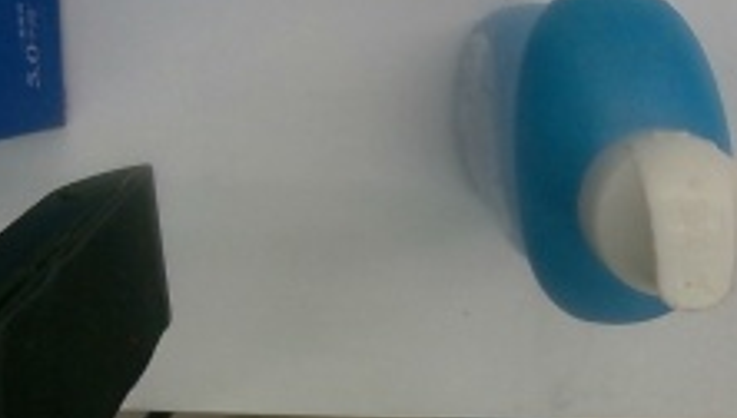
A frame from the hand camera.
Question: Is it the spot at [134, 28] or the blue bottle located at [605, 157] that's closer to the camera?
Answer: The blue bottle located at [605, 157]

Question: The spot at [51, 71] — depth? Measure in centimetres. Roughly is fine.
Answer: 31 centimetres

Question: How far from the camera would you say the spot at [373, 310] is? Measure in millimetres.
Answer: 346 millimetres

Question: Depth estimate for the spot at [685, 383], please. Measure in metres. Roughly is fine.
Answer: 0.35 metres

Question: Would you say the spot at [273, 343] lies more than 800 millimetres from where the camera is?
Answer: No

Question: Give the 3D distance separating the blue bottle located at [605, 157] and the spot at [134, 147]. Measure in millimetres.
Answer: 239 millimetres

